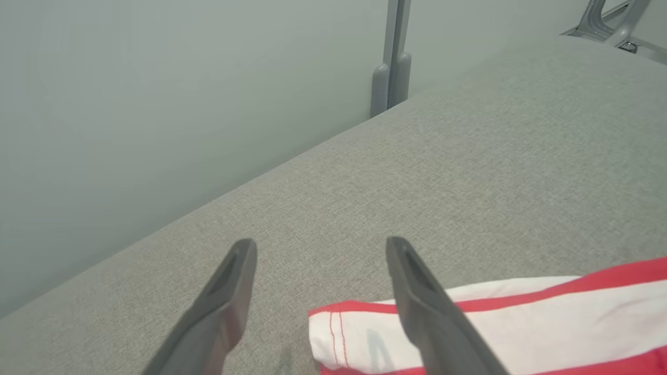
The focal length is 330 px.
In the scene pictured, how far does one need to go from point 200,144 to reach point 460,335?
1.793ft

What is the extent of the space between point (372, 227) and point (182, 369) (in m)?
0.20

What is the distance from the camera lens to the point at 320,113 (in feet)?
2.23

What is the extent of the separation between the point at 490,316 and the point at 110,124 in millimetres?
487

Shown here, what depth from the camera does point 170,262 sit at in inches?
9.57

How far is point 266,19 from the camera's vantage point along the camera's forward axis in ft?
1.62

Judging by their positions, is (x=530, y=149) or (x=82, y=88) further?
(x=82, y=88)

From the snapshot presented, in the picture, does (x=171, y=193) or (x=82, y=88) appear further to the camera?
(x=171, y=193)

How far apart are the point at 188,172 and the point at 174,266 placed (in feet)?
1.16

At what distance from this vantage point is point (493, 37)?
90.9 cm

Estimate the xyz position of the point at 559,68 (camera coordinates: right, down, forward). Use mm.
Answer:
(276, -146, 412)

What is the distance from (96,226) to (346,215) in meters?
0.46

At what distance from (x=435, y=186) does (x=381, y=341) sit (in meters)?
0.14

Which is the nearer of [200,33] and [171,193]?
[200,33]

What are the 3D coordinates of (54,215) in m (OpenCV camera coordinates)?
(-0.397, 0.039, 0.456)

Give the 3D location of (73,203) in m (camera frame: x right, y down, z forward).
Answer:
(-0.374, 0.023, 0.465)

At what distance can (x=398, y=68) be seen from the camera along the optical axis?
28.79 inches

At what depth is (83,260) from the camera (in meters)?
0.52

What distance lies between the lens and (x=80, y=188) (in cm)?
46.0

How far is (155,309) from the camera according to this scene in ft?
0.71

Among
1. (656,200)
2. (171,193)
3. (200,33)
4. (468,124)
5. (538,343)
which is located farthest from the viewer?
(171,193)

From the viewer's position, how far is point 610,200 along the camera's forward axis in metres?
0.26

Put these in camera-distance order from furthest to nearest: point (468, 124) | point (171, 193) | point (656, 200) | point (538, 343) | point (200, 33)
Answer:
point (171, 193), point (200, 33), point (468, 124), point (656, 200), point (538, 343)
